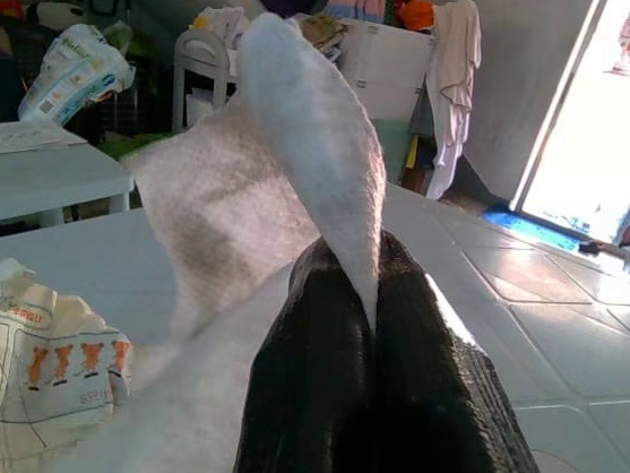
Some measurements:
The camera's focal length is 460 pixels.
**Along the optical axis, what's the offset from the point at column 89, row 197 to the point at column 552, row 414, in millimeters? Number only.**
-780

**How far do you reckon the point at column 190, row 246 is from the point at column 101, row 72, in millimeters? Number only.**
1585

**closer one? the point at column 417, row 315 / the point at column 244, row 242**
point at column 417, row 315

